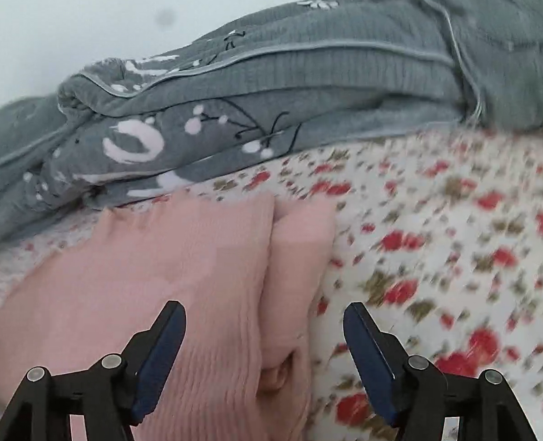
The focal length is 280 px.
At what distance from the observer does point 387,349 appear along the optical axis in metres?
0.08

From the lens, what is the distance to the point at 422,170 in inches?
9.81

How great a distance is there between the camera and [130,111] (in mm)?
348

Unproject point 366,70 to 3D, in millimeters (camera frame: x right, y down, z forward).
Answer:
(109, -174, 278)

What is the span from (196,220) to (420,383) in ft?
0.78

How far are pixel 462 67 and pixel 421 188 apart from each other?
0.19 metres

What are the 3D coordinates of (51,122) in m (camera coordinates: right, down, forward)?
(-0.414, -0.193, 0.386)

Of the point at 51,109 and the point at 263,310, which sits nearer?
the point at 263,310

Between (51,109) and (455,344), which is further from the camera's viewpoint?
(51,109)

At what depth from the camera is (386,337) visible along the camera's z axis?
84mm

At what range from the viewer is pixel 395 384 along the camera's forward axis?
0.06m

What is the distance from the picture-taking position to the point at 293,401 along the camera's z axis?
112 mm

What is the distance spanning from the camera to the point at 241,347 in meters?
0.12

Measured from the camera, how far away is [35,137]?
373mm

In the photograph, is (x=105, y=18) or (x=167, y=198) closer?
(x=167, y=198)

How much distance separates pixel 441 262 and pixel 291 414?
0.425 feet

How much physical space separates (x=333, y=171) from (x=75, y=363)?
0.30 meters

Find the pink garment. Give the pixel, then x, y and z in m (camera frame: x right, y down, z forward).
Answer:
[169, 288], at (-0.074, 0.049, 0.189)
